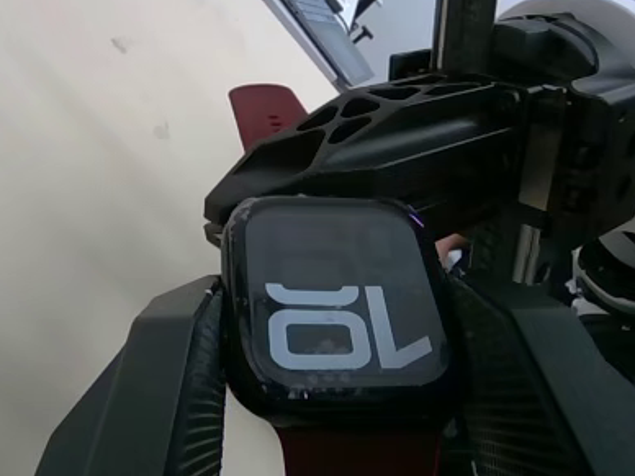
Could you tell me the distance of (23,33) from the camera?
24.6 centimetres

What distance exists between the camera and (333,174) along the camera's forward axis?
11.0cm

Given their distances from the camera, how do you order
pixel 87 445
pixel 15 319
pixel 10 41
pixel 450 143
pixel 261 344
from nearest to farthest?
pixel 87 445 → pixel 261 344 → pixel 450 143 → pixel 15 319 → pixel 10 41

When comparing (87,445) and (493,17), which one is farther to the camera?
(493,17)

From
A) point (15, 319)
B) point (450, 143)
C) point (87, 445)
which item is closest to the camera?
point (87, 445)

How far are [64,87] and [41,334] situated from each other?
0.116m

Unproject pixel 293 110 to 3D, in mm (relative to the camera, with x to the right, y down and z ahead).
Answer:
(-6, -30, 154)

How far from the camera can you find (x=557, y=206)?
0.442ft

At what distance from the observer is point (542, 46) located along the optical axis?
0.462ft

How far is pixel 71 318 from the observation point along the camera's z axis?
0.189 meters

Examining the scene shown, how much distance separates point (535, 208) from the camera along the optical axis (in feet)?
0.448

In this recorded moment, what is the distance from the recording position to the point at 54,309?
0.606ft

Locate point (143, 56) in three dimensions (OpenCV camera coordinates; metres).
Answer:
(-0.089, -0.092, 0.323)

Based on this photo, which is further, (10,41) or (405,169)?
(10,41)

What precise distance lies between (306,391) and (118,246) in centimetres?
16.0

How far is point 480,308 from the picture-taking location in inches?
3.42

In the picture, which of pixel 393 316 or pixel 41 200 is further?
pixel 41 200

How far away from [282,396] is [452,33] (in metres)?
0.091

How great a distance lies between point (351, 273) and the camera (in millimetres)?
96

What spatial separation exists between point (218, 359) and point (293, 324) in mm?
12

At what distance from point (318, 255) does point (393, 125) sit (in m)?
0.031

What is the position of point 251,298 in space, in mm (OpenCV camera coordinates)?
(-9, 8, 90)

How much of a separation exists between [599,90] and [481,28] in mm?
28
